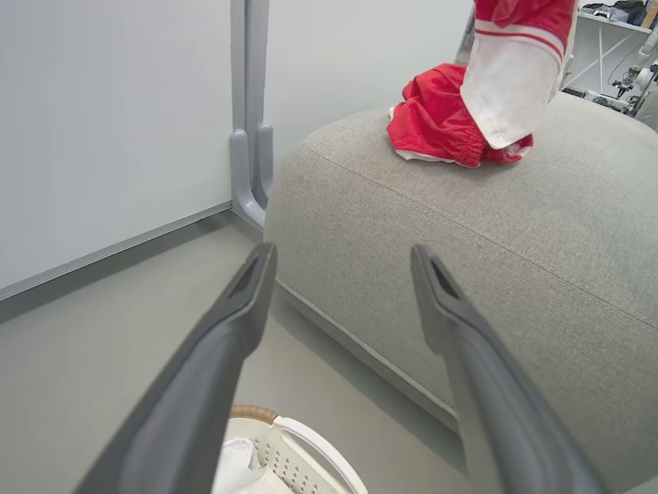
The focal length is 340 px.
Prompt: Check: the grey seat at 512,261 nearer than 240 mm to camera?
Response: no

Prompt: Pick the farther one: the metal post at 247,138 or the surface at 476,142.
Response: Seen from the camera, of the metal post at 247,138 and the surface at 476,142 the further one is the metal post at 247,138.

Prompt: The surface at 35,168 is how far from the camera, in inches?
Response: The distance from the camera to the surface at 35,168 is 17.8 in.

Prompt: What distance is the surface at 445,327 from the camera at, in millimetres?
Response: The surface at 445,327 appears at a camera distance of 85 mm.

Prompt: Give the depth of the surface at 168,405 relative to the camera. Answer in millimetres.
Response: Relative to the camera, the surface at 168,405 sits at a depth of 61 mm.

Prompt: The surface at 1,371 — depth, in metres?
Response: The camera sees the surface at 1,371 at a depth of 0.454 m.

